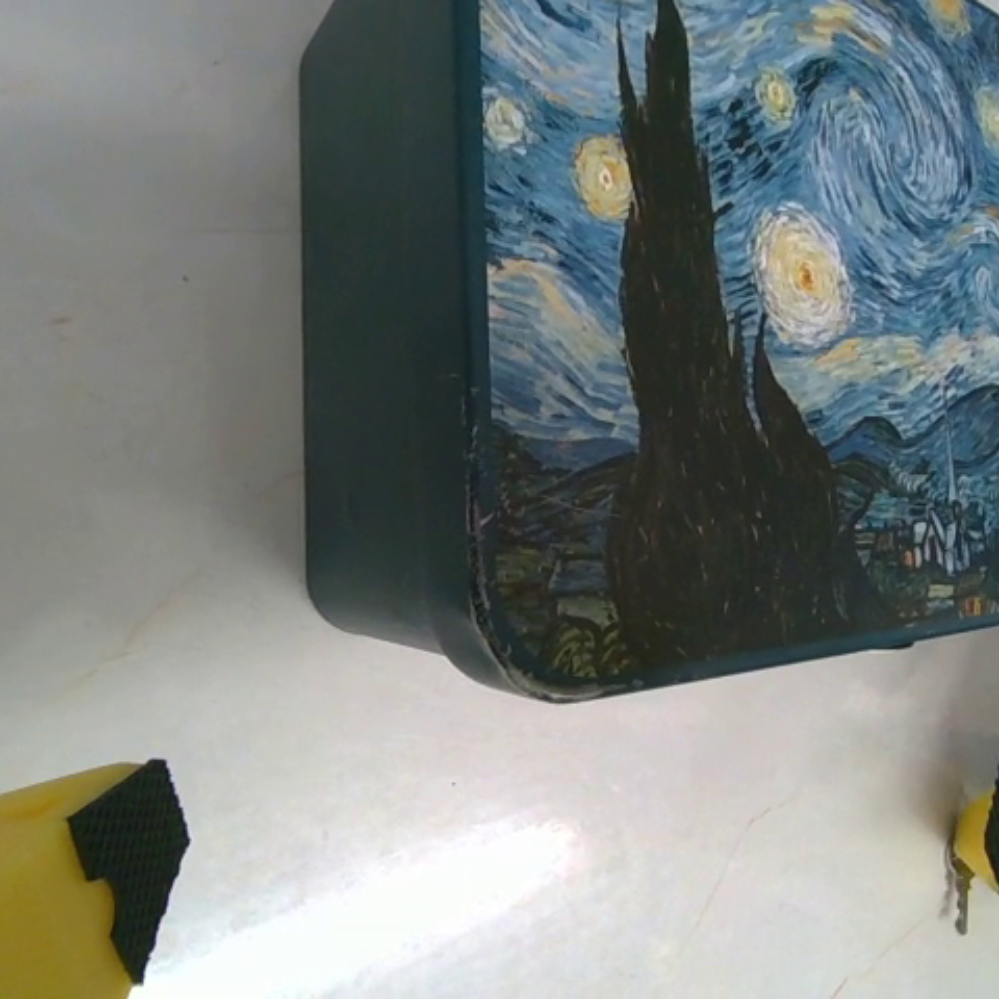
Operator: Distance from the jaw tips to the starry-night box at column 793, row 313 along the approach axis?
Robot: Approx. 6.1 cm.
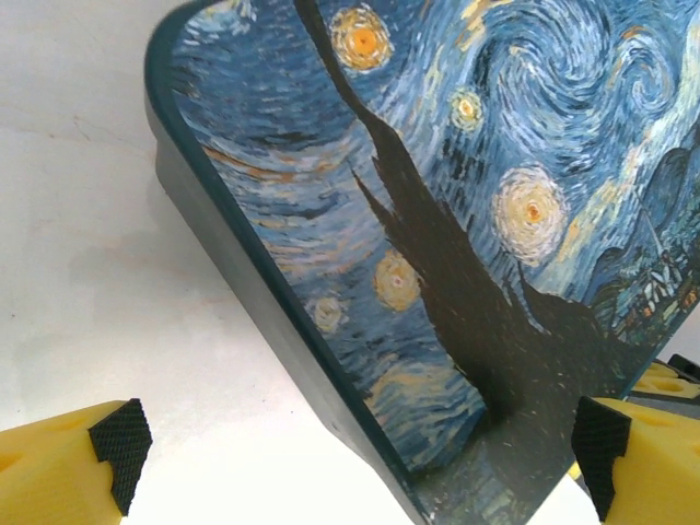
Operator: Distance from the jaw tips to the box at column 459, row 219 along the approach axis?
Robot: Approx. 2.1 cm.
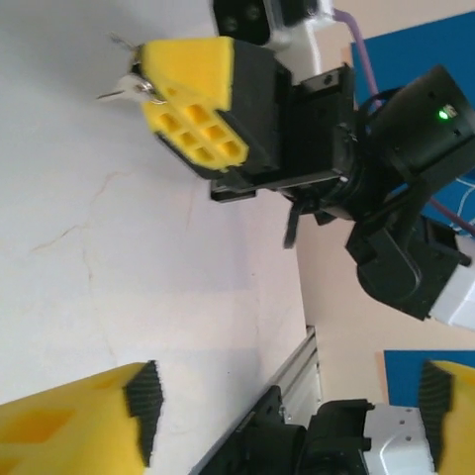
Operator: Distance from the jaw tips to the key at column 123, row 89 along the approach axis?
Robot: Approx. 11.2 cm.
